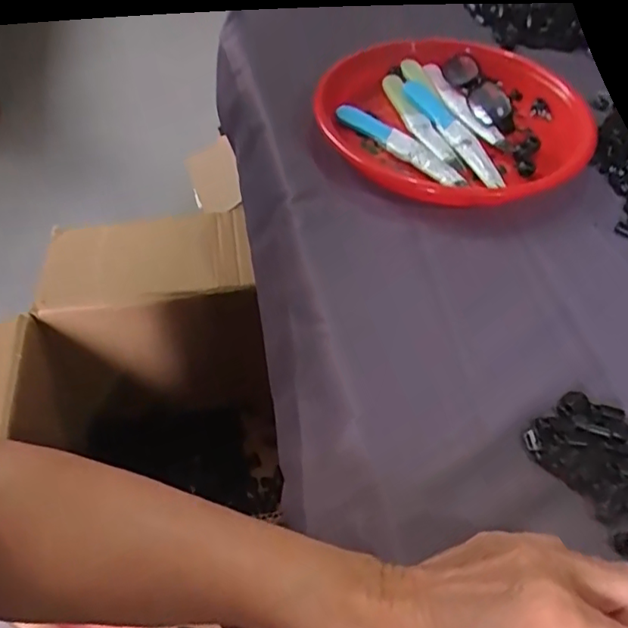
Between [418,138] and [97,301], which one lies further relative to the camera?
[97,301]

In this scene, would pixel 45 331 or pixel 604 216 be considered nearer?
pixel 604 216

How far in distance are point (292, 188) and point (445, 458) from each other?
26.6 cm

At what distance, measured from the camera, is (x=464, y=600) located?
0.256 m

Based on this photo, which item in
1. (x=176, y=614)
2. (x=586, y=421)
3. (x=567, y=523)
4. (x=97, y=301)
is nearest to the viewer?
(x=176, y=614)

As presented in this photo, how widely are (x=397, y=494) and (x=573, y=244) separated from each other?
10.89 inches

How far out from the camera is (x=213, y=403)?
3.126ft

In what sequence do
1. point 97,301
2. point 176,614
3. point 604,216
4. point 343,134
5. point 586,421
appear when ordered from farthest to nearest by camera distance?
point 97,301 > point 343,134 > point 604,216 > point 586,421 > point 176,614

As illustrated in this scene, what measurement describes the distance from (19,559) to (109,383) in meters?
0.601

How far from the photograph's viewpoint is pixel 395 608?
0.860 feet

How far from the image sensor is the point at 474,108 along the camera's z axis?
58.4cm

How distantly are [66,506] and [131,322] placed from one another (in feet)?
1.606

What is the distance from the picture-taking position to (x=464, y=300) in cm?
43.1

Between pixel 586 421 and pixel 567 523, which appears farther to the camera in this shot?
pixel 586 421

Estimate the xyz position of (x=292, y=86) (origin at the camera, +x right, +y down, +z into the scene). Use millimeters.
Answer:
(-23, -247, 634)

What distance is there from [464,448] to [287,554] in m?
0.134

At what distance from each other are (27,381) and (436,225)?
0.627m

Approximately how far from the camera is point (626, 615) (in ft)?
0.862

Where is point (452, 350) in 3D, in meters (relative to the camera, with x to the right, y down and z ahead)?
(0.094, 0.025, 0.399)

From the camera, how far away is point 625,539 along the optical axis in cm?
32.1

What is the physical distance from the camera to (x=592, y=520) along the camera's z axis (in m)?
0.329

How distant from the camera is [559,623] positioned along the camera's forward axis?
0.780 feet

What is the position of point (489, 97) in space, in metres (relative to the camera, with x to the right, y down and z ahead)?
(0.176, -0.217, 0.585)
